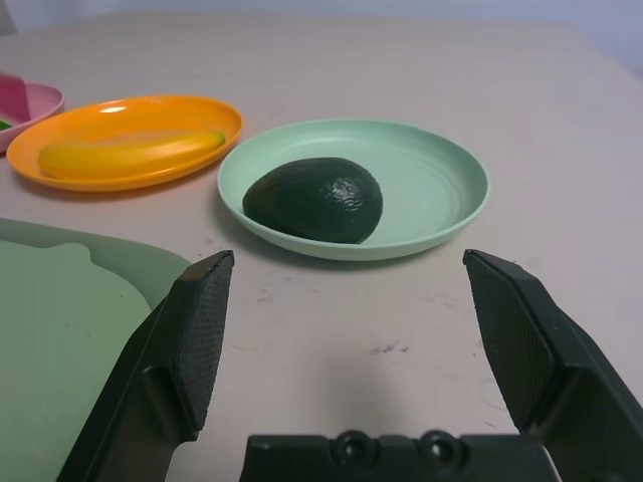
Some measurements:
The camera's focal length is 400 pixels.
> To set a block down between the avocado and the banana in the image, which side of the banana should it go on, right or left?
right
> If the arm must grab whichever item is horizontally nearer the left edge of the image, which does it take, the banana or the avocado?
the banana
